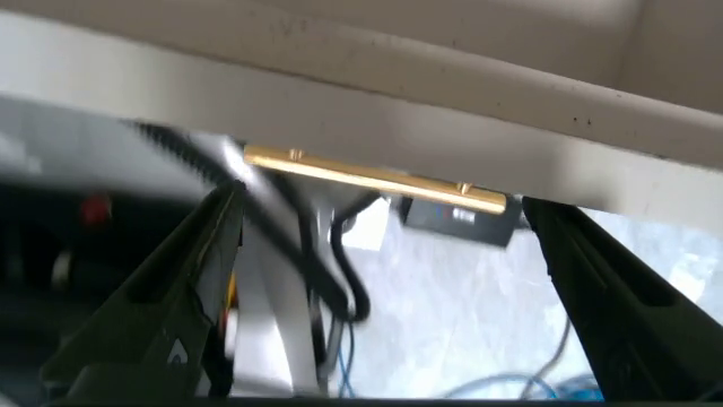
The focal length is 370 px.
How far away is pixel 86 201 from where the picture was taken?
449 mm

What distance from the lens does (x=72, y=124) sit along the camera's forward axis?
1.348 ft

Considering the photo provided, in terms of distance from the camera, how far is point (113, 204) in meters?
0.45

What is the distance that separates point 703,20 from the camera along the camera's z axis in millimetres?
205

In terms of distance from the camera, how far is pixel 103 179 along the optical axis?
0.44m
